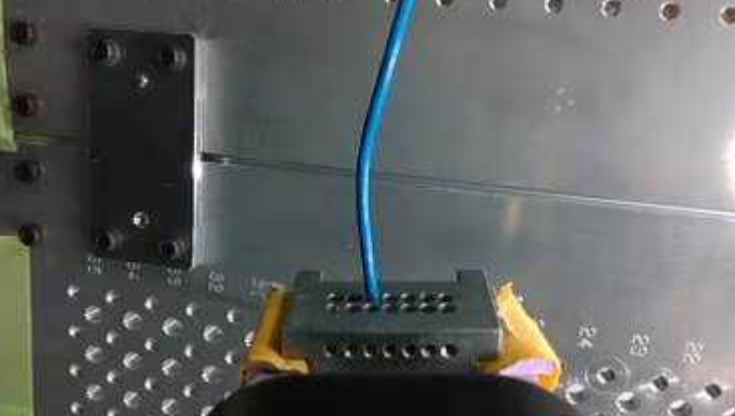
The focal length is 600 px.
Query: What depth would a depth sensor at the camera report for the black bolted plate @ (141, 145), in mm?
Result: About 262 millimeters.
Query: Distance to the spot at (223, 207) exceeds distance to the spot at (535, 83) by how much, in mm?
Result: About 35 millimeters.
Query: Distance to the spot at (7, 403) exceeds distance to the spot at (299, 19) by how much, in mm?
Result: About 63 millimeters.
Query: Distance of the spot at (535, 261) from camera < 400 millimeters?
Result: Yep.
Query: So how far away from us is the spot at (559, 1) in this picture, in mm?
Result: About 222 millimeters.
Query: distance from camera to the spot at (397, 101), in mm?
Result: About 240 millimeters.
